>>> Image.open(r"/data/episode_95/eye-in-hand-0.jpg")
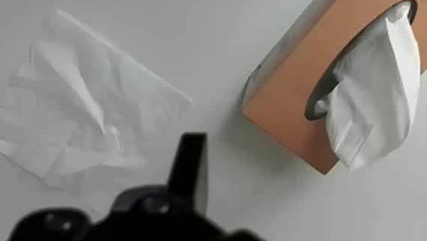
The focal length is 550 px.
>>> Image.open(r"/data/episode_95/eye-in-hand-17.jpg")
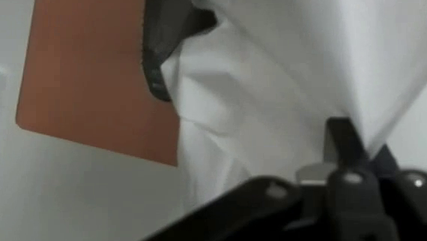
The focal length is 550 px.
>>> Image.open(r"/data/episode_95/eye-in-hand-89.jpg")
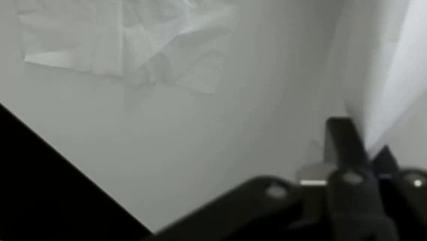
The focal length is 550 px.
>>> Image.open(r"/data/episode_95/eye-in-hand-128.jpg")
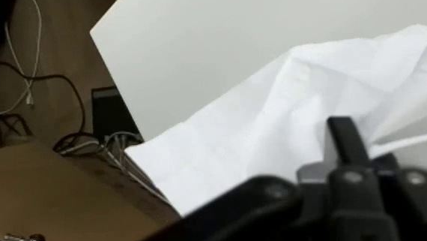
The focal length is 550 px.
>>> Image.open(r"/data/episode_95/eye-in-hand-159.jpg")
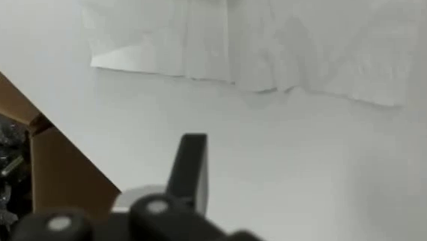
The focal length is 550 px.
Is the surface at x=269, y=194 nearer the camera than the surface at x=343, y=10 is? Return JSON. {"value": false}
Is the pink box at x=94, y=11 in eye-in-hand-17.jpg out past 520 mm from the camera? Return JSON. {"value": false}
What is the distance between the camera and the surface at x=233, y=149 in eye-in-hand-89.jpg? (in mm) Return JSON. {"value_mm": 639}
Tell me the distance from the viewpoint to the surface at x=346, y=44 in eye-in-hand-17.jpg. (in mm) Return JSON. {"value_mm": 140}
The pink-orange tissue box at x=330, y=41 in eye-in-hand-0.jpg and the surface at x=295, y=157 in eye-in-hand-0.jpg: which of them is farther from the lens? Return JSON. {"value": "surface at x=295, y=157 in eye-in-hand-0.jpg"}
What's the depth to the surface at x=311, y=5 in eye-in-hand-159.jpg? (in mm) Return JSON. {"value_mm": 287}
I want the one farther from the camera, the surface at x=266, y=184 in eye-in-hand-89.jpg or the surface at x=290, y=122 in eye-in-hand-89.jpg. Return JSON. {"value": "surface at x=290, y=122 in eye-in-hand-89.jpg"}
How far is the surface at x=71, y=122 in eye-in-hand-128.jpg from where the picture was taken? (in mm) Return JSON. {"value_mm": 1601}
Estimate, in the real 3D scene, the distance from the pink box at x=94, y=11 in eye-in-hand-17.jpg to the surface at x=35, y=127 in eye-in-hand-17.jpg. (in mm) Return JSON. {"value_mm": 70}
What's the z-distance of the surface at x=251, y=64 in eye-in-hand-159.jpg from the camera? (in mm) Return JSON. {"value_mm": 323}
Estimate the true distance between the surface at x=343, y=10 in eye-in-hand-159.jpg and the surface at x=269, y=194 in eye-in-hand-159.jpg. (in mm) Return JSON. {"value_mm": 148}
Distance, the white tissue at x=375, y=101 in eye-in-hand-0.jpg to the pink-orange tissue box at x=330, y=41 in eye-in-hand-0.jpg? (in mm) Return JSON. {"value_mm": 83}
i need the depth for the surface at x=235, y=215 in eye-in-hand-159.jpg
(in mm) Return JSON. {"value_mm": 404}
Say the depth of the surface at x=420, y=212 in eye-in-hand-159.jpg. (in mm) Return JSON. {"value_mm": 335}
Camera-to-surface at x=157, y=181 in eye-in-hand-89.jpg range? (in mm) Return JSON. {"value_mm": 700}
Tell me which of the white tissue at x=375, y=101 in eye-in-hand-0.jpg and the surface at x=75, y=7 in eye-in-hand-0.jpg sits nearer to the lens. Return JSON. {"value": "white tissue at x=375, y=101 in eye-in-hand-0.jpg"}
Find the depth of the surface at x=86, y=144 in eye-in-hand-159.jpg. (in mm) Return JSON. {"value_mm": 423}
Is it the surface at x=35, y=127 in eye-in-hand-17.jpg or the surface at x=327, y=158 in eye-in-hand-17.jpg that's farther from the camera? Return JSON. {"value": "surface at x=35, y=127 in eye-in-hand-17.jpg"}
